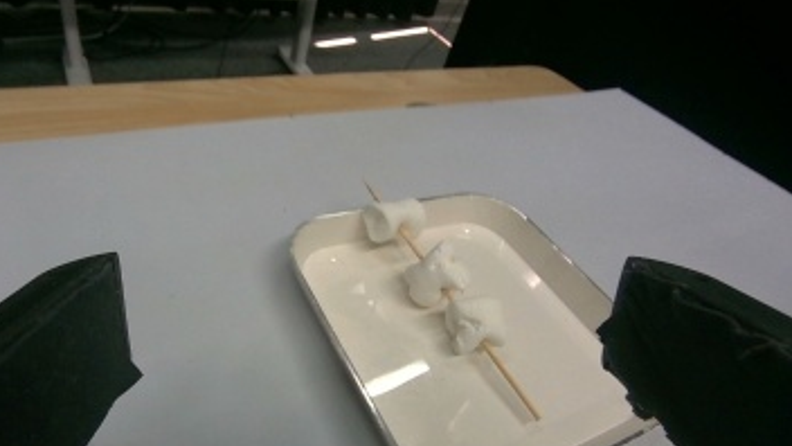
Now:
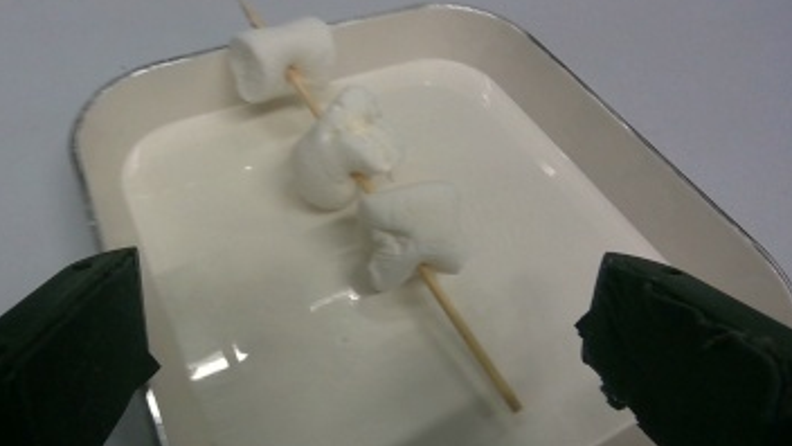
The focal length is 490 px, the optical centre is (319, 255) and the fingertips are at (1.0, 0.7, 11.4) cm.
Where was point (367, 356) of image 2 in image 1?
[454, 389]
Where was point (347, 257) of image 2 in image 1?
[436, 335]
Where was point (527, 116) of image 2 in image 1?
[525, 262]
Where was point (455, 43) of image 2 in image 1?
[481, 216]
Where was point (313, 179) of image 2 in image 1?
[420, 289]
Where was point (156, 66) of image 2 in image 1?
[327, 215]
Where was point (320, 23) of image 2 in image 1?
[416, 202]
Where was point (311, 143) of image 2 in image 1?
[422, 269]
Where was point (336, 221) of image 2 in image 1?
[428, 314]
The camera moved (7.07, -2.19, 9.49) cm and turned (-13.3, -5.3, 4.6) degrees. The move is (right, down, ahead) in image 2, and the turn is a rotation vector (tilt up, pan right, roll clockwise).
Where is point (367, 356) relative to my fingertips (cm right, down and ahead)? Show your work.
Match in image 1: (454, 389)
Lens distortion: small
Corrected for the turn = (454, 389) rotated by (13.3, 5.3, -4.6) degrees = (505, 261)
Parallax in x = 505 - 367 = 138 px
Pixels from centre = 505 - 319 = 186 px
Depth = (focal length * move right - pixels from centre * move ahead) / parallax = (490 * 7.07 - 186 * 9.49) / 138 = (3464.3 - 1765.14) / 138 = 1699.16 / 138 = 12.3 cm
Right of the camera = (x - centre x) * depth / focal length = (367 - 319) * 12.3 / 490 = 1.2 cm
Down from the camera = (y - centre y) * depth / focal length = (356 - 255) * 12.3 / 490 = 2.5 cm
From the fingertips = (right, down, depth) - fingertips = (1.2, 2.5, 12.3) - (1.0, 0.7, 11.4) = (0.2, 1.8, 0.9) cm
Between the fingers? no
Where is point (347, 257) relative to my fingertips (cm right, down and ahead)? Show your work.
Match in image 1: (436, 335)
Lens distortion: small
Corrected for the turn = (436, 335) rotated by (13.3, 5.3, -4.6) degrees = (486, 209)
Parallax in x = 486 - 347 = 139 px
Pixels from centre = 486 - 319 = 167 px
Depth = (focal length * move right - pixels from centre * move ahead) / parallax = (490 * 7.07 - 167 * 9.49) / 139 = (3464.3 - 1584.83) / 139 = 1879.47 / 139 = 13.5 cm
Right of the camera = (x - centre x) * depth / focal length = (347 - 319) * 13.5 / 490 = 0.8 cm
Down from the camera = (y - centre y) * depth / focal length = (257 - 255) * 13.5 / 490 = 0.1 cm
From the fingertips = (right, down, depth) - fingertips = (0.8, 0.1, 13.5) - (1.0, 0.7, 11.4) = (-0.2, -0.6, 2.1) cm
Between the fingers? no
